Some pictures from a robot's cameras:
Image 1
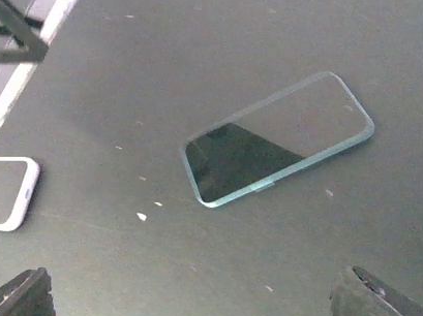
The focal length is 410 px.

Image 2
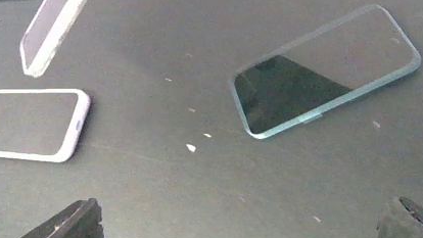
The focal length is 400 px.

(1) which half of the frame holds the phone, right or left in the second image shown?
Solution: right
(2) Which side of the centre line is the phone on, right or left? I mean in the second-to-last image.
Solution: right
